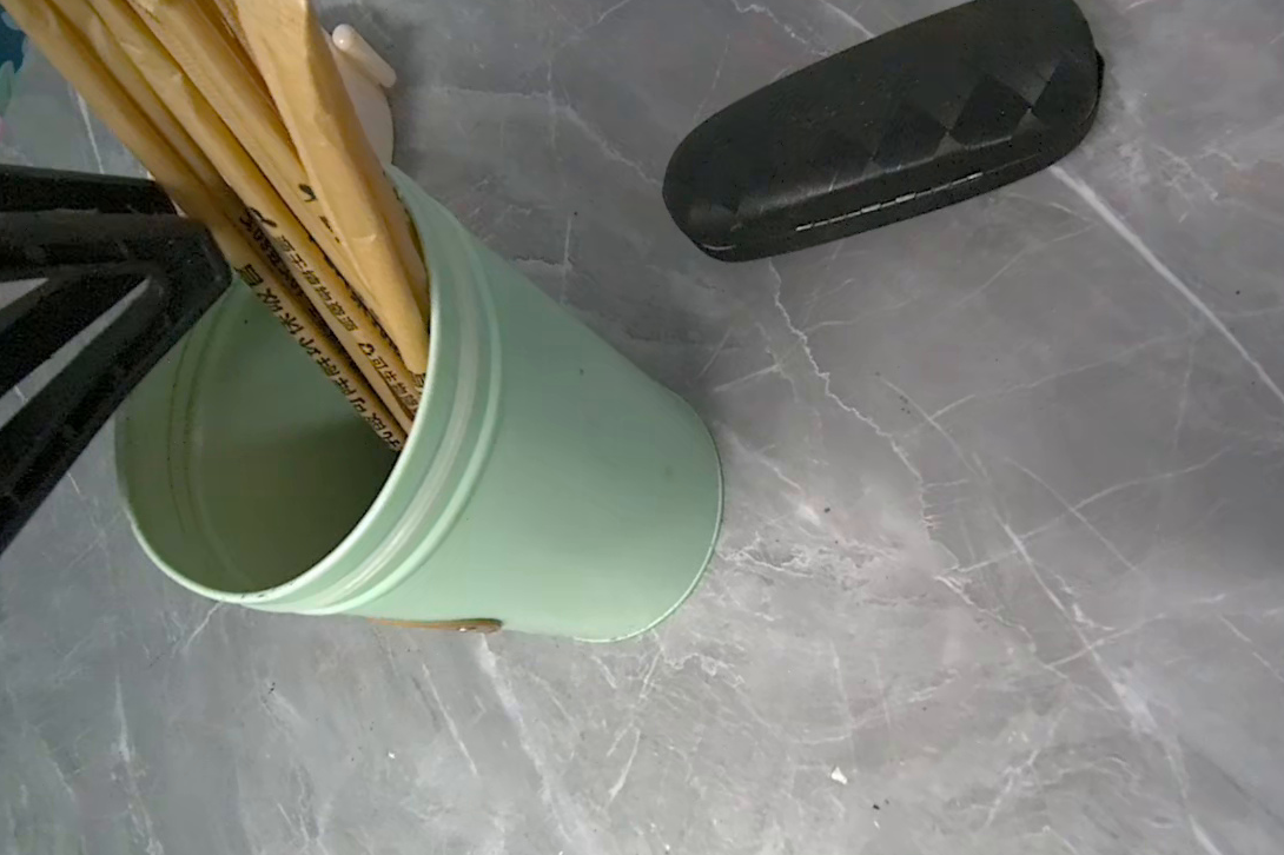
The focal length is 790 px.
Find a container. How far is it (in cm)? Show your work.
Location: (537, 515)
Opposite edges: (313, 614), (561, 306)
Apparent span = sqrt((561 - 313)^2 + (614 - 306)^2) = 395 px
Actual span ≈ 9.9 cm
Distance = focal length * actual span / apparent span = 790 * 9.9 / 395 = 19.8 cm
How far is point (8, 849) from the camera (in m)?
0.418
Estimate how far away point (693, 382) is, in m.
0.330
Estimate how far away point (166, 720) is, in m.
0.396
